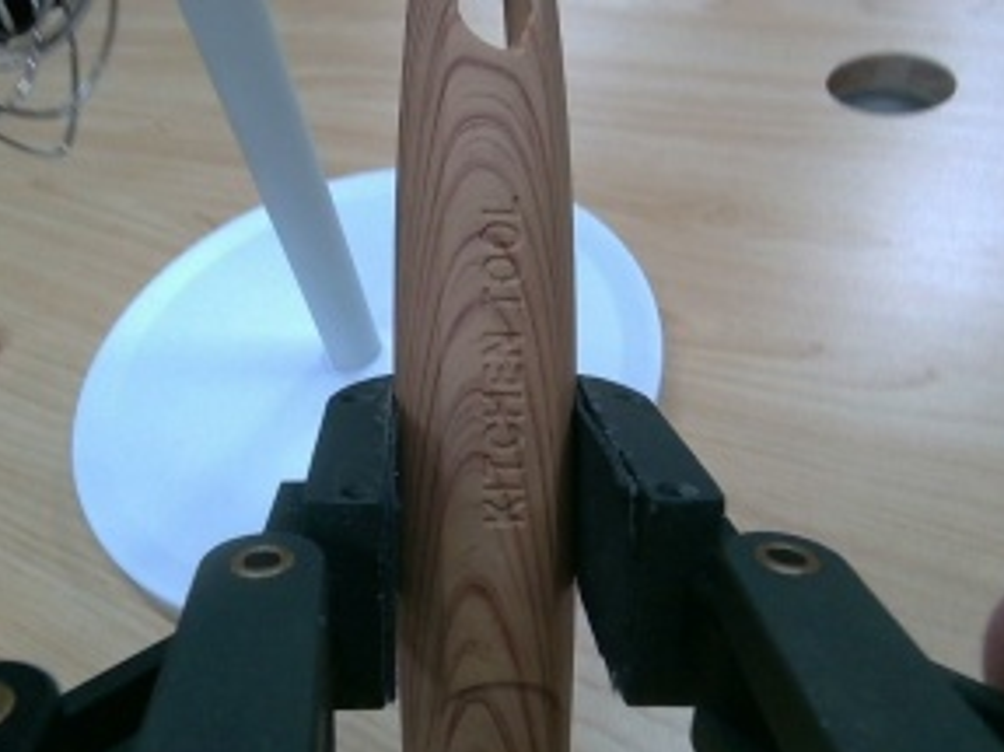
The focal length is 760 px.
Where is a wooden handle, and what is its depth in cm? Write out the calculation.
Location: (484, 403)
Edge pixels: (400, 414), (568, 414)
Span in pixels = 568 - 400 = 168 px
Physical span: about 2.1 cm
Distance from the camera = focal length * physical span / span in pixels = 760 * 2.1 / 168 = 9.5 cm
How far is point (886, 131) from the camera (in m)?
0.307
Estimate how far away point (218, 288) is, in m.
0.303
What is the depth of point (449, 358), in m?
0.091
